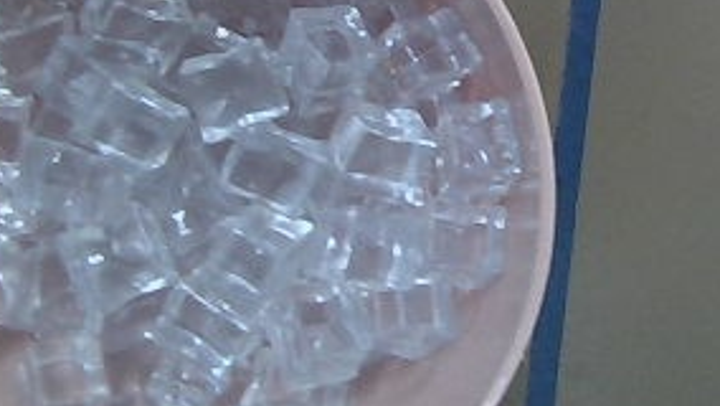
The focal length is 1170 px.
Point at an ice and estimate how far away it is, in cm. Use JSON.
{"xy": [59, 369], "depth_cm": 34.2}
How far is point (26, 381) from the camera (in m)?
0.342
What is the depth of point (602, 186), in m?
0.389
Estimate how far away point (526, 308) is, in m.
0.293
